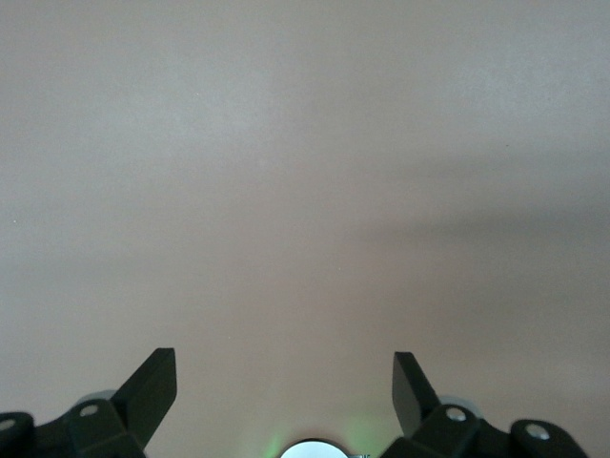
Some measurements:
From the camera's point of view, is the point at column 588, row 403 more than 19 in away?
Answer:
yep
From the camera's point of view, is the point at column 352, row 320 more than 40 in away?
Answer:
nope
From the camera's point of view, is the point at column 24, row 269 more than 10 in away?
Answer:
yep
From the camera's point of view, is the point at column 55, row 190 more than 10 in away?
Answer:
yep
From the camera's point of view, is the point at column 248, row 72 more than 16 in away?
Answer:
yep
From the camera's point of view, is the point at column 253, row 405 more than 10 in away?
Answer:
yep
